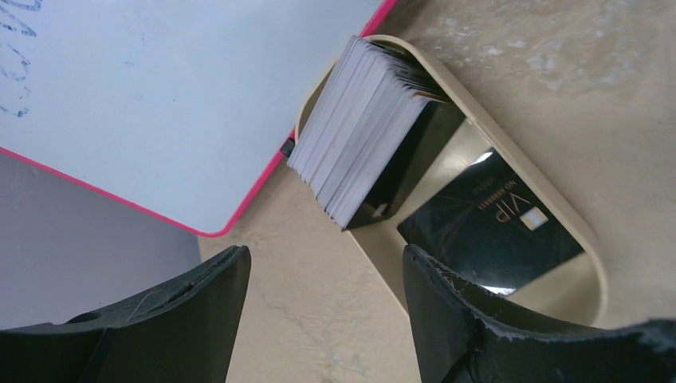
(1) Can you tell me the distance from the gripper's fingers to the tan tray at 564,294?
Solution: Around 139 mm.
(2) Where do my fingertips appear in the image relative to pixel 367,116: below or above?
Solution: Below.
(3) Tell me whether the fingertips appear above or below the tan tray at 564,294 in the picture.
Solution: Above.
